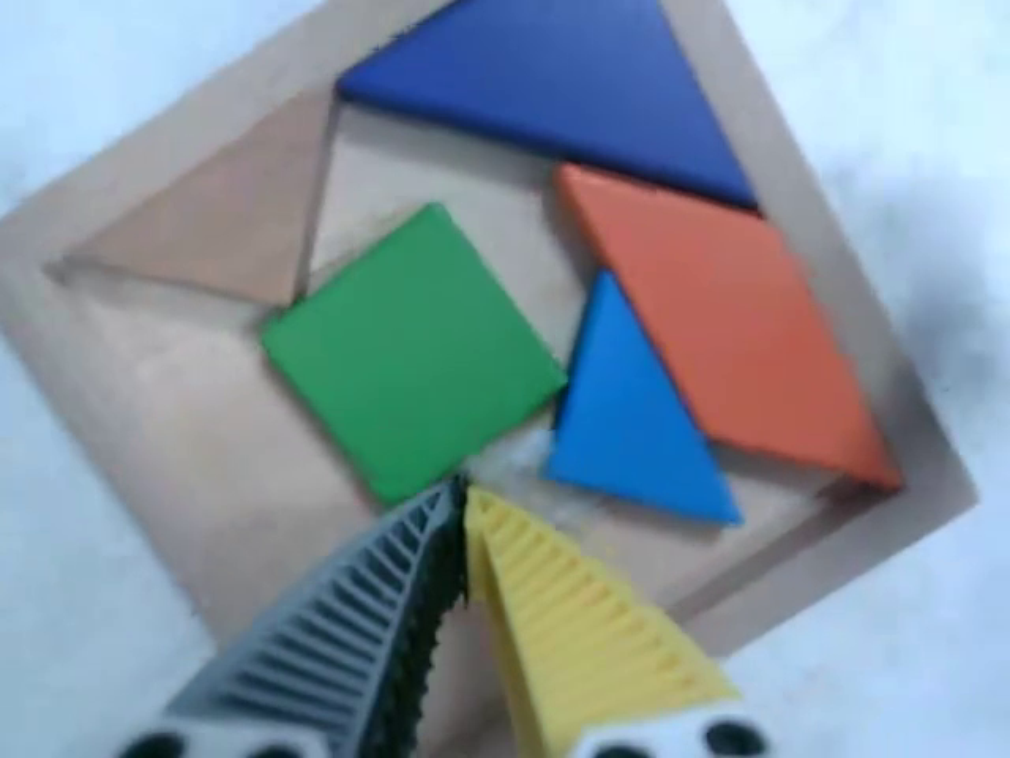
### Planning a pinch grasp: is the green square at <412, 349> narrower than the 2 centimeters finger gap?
No.

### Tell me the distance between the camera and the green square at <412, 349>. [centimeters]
11.4 centimeters.

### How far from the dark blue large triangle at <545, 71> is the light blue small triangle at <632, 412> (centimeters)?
5.5 centimeters.

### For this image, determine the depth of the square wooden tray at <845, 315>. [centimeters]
11.6 centimeters.

